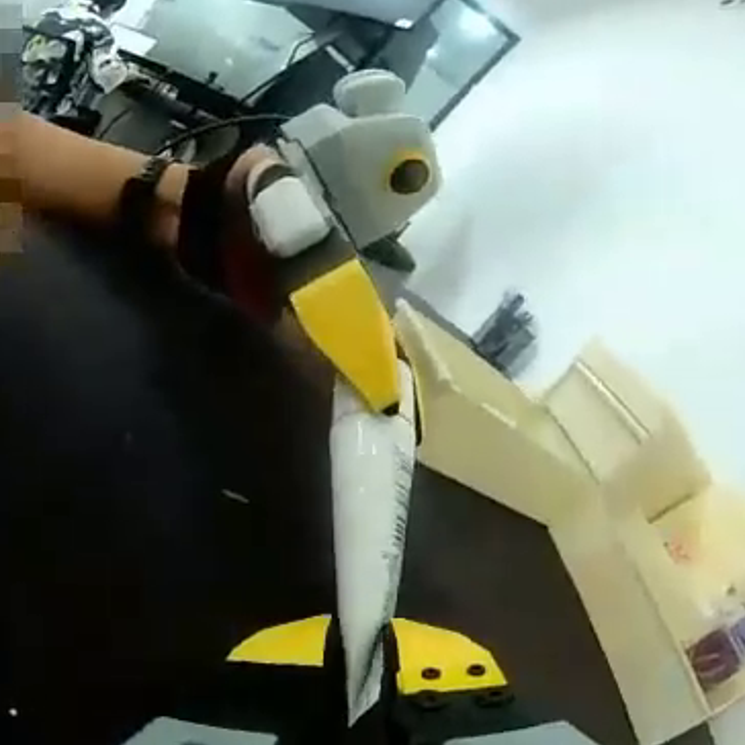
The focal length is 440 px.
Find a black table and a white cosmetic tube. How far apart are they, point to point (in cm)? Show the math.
Black table: at (25, 545), depth ≈ 8.5 cm
White cosmetic tube: at (373, 504), depth ≈ 12.2 cm
Offset in the image plane ≈ 9.2 cm
Depth offset = 12.2 − 8.5 = 3.7 cm
Distance = √(offset in the image plane² + depth offset²) = √(9.2² + 3.7²) = 9.9 cm
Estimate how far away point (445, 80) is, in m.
1.968
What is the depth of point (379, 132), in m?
0.170
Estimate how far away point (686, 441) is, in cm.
30.8
